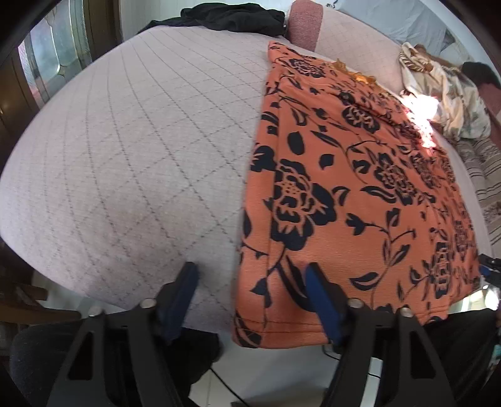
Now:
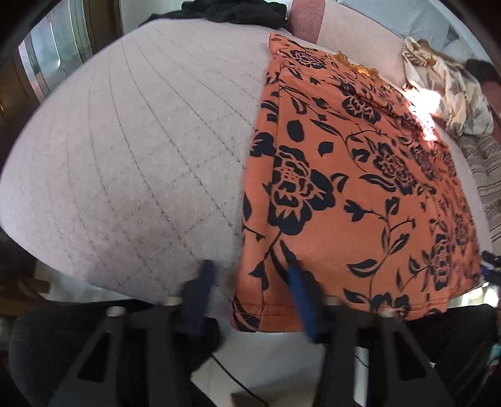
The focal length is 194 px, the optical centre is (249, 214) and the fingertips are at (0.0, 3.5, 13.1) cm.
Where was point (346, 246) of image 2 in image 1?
[348, 260]
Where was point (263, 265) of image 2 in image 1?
[265, 283]
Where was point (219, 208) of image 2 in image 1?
[220, 224]
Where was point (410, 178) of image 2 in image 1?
[411, 188]
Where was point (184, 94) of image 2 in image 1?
[183, 105]
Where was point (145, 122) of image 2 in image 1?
[144, 134]
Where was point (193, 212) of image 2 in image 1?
[194, 228]
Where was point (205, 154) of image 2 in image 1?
[205, 168]
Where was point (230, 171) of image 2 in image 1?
[231, 186]
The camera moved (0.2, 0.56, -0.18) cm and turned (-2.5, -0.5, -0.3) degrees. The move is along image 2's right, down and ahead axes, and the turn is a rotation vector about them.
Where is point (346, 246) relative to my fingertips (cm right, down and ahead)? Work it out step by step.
Same point in image 1: (348, 260)
Lens distortion: too large to triangulate
Estimated depth: about 13.8 cm
Right of the camera: about 7.7 cm
Down from the camera: about 2.5 cm
Offset = (right, down, depth) - fingertips = (7.7, 2.5, 13.8) - (0.0, 3.5, 13.1) = (7.7, -1.0, 0.7) cm
Between the fingers? no
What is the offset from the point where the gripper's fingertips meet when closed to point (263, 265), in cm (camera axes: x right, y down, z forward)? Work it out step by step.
Same point in image 1: (265, 283)
Lens distortion: small
With the camera's turn undone = (265, 283) rotated by (2.5, 0.5, 0.3) degrees = (266, 274)
Parallax in y = 274 - 265 = 9 px, too small to triangulate
Estimated depth: about 12.1 cm
Right of the camera = (x - centre x) * depth / focal length = (263 - 249) * 12.1 / 194 = 0.9 cm
Down from the camera = (y - centre y) * depth / focal length = (265 - 214) * 12.1 / 194 = 3.2 cm
Offset = (right, down, depth) - fingertips = (0.9, 3.2, 12.1) - (0.0, 3.5, 13.1) = (0.9, -0.3, -1.0) cm
Between the fingers? yes
